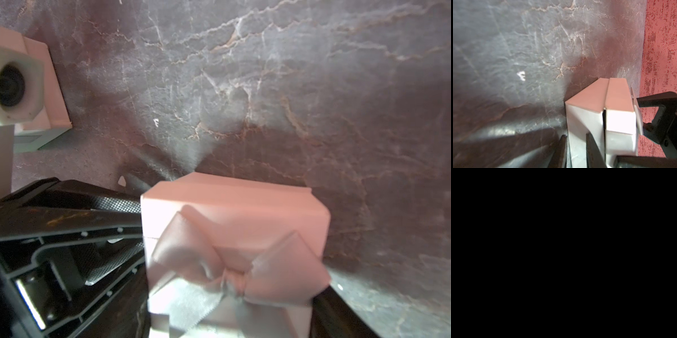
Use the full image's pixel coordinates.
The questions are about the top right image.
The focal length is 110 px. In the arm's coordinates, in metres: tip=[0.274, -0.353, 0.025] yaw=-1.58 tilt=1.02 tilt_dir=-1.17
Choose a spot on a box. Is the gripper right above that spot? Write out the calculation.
Box: pixel (584, 102)
Going straight down, the gripper lands at: (577, 139)
Error right in the image ≈ 0.006 m
Error up in the image ≈ 0.029 m
Image right, in the arm's axes = (cos(yaw), sin(yaw)) = (cos(-1.58), sin(-1.58)) = (-0.009, -1.000)
Image up, in the arm's axes = (-sin(yaw), cos(yaw)) = (1.000, -0.009)
Move = error right × image right + error up × image up = 0.006 × (-0.009, -1.000) + 0.029 × (1.000, -0.009) = (0.029, -0.006) m
Goal = tip + move = (0.274, -0.353) + (0.029, -0.006) = (0.303, -0.359) m
Distance to move = √(0.029² + (-0.006)²) = 0.030 m
Lined up (within 0.02 m)? 0.030 ≥ 0.02, so no
